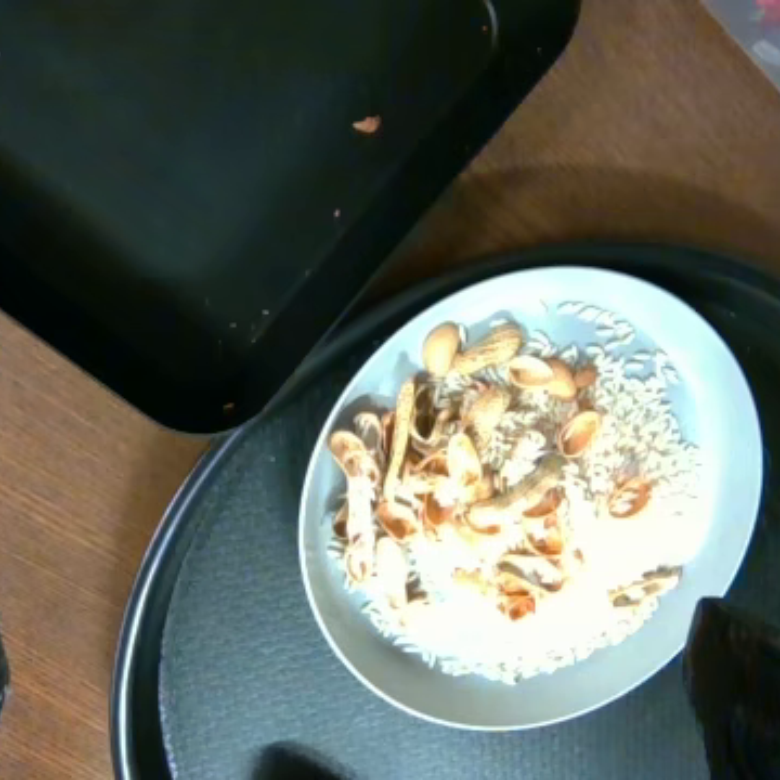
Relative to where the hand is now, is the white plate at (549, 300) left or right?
right

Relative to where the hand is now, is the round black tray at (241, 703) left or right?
left

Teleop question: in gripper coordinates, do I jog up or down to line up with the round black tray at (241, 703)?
down

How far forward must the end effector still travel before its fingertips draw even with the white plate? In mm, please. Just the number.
177

